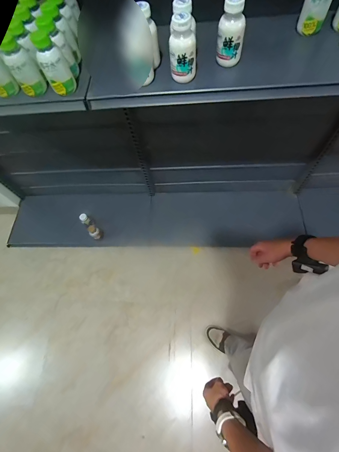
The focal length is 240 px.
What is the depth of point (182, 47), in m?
0.52
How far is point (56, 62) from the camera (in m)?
0.54
